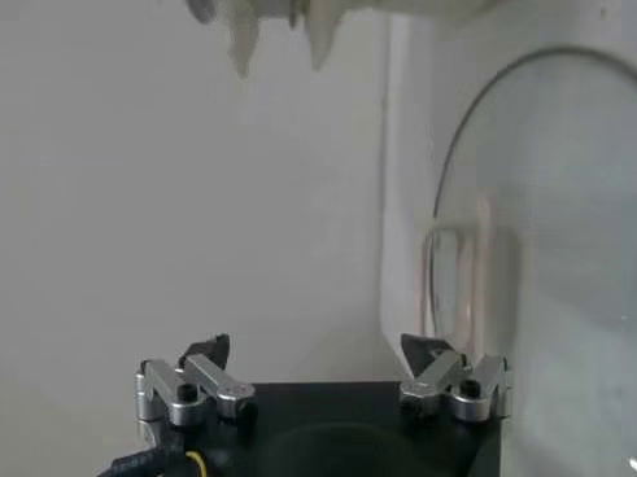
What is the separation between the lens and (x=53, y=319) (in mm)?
639

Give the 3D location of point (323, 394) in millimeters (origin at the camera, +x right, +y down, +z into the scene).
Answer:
(2, 61, 167)

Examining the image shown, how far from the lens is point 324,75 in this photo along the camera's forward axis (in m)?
0.615

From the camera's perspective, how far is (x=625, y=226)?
20.6cm

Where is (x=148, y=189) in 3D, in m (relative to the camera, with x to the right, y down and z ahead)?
(-0.251, -0.072, 0.617)

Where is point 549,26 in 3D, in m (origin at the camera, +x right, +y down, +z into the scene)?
(0.135, -0.124, 0.261)

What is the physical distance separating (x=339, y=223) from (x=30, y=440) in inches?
24.72

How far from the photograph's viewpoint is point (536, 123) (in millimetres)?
271

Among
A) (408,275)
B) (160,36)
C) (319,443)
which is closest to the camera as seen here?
(319,443)

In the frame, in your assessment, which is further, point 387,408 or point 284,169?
point 284,169

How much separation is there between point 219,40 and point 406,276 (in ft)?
1.341

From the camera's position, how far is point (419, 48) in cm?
48.1

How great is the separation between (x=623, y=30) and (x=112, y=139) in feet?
1.925

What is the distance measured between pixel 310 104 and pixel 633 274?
49.2 cm

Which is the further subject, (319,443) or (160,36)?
(160,36)

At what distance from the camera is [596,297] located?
22.3 cm

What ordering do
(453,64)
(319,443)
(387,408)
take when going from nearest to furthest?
(319,443)
(387,408)
(453,64)

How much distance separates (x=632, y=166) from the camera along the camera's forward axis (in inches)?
7.96

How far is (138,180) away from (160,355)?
279 mm

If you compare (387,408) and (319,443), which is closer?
(319,443)

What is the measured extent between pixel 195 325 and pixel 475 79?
1.710ft

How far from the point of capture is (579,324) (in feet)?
0.770

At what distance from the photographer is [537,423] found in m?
0.268
